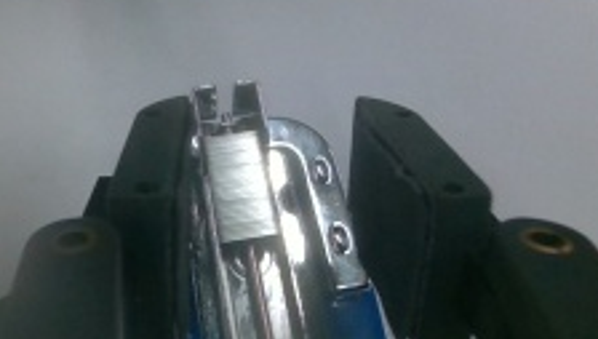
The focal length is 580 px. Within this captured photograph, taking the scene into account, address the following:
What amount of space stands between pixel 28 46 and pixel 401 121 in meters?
0.134

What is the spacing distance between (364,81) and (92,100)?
0.273 ft

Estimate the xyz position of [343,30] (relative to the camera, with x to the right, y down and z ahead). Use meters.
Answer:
(0.014, -0.045, 0.189)

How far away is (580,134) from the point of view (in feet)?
0.588

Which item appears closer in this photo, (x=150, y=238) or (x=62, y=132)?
(x=150, y=238)

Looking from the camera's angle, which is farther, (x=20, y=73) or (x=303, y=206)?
(x=20, y=73)

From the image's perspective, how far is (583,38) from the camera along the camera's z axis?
0.196 metres

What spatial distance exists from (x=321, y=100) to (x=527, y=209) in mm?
63

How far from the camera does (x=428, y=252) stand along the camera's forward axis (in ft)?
0.249

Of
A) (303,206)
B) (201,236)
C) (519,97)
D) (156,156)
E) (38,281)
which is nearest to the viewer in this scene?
(38,281)

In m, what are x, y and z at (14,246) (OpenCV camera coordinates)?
(-0.074, 0.020, 0.145)

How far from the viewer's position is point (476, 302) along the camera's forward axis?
76 mm

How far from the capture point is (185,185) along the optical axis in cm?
8.3

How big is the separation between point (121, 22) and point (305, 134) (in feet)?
0.256

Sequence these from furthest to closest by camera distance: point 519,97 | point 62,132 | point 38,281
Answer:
point 519,97
point 62,132
point 38,281

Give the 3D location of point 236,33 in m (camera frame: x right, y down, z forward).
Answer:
(-0.020, -0.044, 0.184)

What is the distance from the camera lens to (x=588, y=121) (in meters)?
0.182

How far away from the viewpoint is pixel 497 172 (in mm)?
171

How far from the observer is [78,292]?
2.37 inches

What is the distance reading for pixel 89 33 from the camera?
0.178 metres

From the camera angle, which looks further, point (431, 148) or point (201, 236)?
point (201, 236)

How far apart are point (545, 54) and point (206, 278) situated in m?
0.134

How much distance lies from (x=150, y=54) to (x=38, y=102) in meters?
0.037
